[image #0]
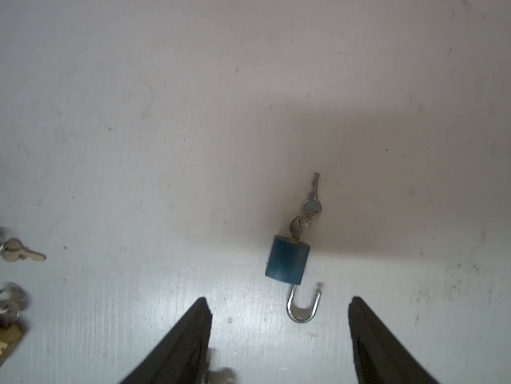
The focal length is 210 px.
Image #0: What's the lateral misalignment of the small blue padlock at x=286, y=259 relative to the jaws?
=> right by 0.6 cm
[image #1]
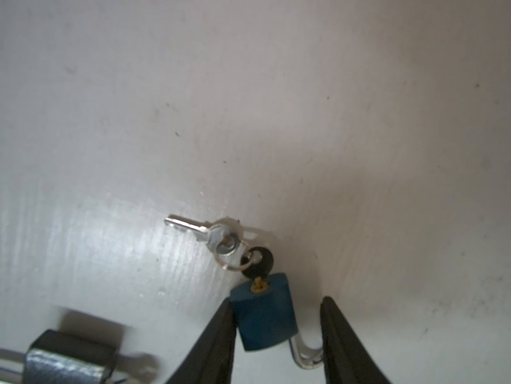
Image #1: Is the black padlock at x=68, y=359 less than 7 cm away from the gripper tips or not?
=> no
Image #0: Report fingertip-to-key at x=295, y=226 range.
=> 6.0 cm
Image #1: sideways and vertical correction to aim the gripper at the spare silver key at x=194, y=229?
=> left by 3.4 cm / up by 3.3 cm
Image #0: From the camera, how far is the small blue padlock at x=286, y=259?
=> 14.1 cm
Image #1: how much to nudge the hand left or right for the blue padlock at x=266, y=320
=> left by 0.4 cm
